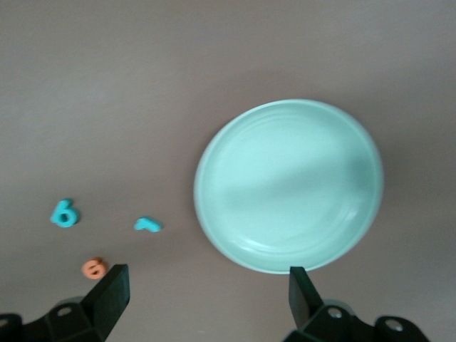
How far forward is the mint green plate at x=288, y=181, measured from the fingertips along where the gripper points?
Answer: 15.7 centimetres
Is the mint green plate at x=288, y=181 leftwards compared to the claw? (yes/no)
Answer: No
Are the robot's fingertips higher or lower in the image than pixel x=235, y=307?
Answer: Higher
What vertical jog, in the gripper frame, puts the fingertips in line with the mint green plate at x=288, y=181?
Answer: Up: 3.1 centimetres
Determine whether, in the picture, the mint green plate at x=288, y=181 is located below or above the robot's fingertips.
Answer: Above
